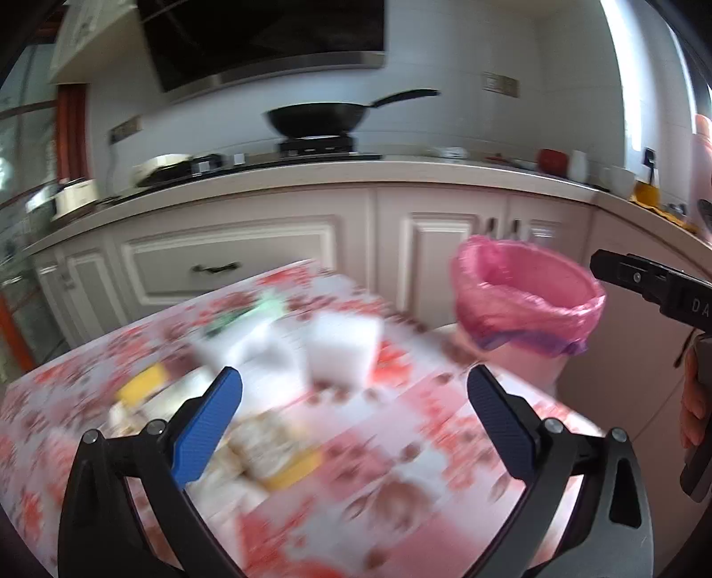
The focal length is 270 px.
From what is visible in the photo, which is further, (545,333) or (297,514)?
(545,333)

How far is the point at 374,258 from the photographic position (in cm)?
57.7

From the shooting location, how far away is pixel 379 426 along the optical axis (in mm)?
231

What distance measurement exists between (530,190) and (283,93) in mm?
919

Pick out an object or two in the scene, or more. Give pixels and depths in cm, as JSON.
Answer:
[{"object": "white tablecloth", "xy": [401, 454], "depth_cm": 20.4}]

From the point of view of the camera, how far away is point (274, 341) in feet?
0.85

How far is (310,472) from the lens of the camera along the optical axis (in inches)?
7.47

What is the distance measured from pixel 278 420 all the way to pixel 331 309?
0.707ft

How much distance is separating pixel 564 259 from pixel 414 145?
769mm

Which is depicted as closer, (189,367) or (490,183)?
(189,367)

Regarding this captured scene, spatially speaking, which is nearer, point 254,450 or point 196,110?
point 254,450

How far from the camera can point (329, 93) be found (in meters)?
0.83

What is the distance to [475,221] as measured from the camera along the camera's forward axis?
53.2 cm

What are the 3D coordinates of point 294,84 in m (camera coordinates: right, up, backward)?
(-0.230, 0.794, -0.806)

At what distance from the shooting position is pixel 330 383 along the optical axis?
0.28 m

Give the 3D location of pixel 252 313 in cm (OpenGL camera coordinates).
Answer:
(-12.2, -2.5, -31.2)

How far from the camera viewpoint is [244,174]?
45.4cm

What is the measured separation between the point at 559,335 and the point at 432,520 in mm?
250
